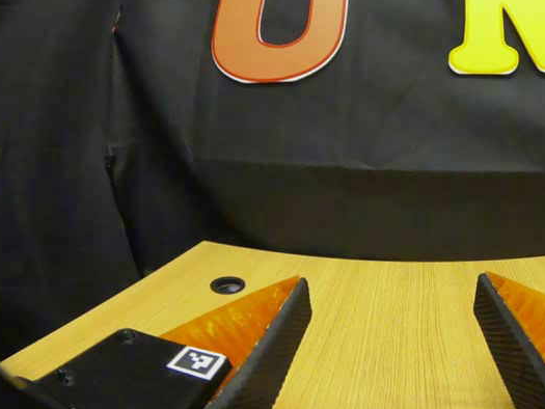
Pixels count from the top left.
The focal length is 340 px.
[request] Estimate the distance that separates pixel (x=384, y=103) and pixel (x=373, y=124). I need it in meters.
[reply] 0.040 meters
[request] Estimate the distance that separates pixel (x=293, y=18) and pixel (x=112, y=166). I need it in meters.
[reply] 0.492 meters
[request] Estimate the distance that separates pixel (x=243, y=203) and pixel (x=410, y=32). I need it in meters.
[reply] 0.423 meters
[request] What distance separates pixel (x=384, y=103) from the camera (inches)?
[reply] 17.5 inches
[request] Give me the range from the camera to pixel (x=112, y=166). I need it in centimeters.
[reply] 65.7 centimeters
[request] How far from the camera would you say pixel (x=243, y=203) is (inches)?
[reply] 23.0 inches
